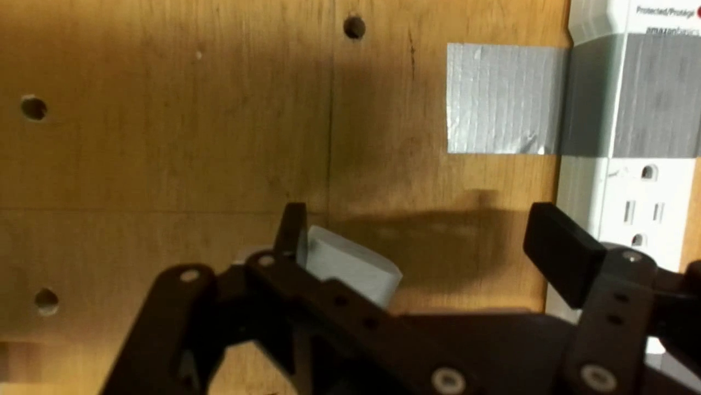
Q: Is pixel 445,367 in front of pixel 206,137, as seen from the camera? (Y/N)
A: Y
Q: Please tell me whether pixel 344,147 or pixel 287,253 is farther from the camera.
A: Pixel 344,147
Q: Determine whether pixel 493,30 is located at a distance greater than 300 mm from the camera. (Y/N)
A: N
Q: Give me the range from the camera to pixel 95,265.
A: 169 mm
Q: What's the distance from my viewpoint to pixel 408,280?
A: 187 mm
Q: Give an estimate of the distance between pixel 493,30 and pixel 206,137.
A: 129 mm
